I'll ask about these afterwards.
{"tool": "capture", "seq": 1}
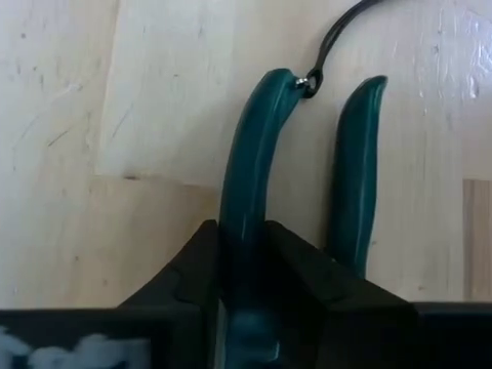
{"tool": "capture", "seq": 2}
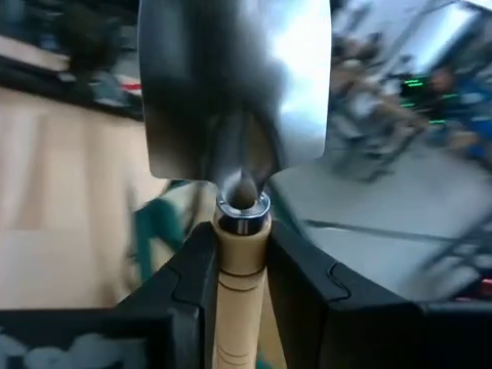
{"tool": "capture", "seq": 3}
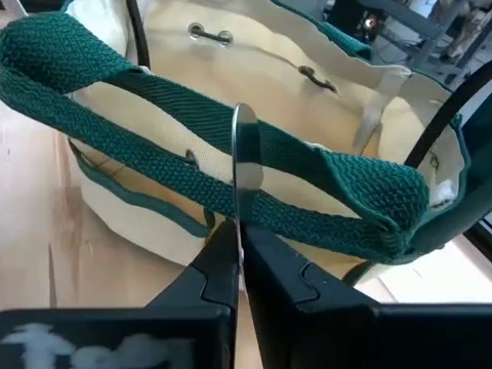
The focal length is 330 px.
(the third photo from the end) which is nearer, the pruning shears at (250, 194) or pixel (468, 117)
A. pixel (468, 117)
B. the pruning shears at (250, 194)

B

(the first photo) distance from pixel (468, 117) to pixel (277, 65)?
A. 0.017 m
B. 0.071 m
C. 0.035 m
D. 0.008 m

B

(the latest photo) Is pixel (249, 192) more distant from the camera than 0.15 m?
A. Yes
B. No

B

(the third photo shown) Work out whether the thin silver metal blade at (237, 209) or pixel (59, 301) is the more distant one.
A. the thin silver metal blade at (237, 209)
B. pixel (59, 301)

B

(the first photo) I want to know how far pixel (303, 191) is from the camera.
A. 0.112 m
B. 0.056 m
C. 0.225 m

A

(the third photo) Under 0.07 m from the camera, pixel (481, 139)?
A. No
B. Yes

A

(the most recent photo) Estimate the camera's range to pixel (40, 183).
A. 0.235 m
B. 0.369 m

A

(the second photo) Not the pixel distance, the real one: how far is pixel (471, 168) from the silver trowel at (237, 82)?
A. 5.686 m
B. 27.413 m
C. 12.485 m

A

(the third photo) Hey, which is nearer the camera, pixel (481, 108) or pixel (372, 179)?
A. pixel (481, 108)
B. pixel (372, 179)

B

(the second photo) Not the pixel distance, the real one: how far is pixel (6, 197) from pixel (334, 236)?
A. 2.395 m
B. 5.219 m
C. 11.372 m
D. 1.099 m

A

